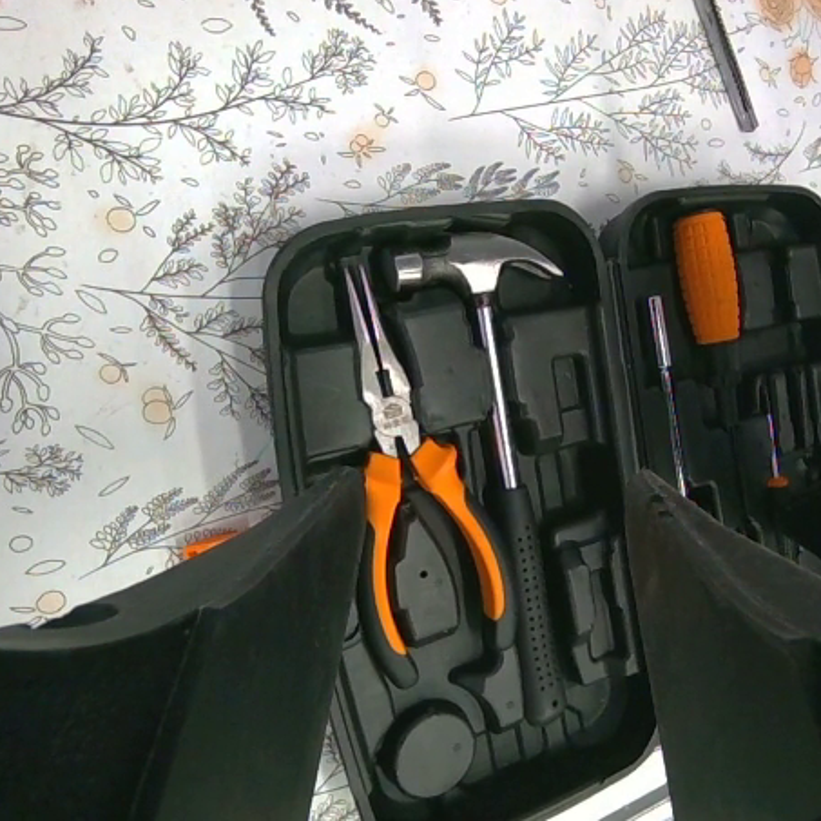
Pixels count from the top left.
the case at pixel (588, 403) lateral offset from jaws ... right: 38 mm
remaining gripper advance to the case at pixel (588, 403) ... 114 mm
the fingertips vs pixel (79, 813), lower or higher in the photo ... higher
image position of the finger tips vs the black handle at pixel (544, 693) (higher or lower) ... higher
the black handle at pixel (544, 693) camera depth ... 304 mm
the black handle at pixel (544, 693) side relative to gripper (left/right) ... right
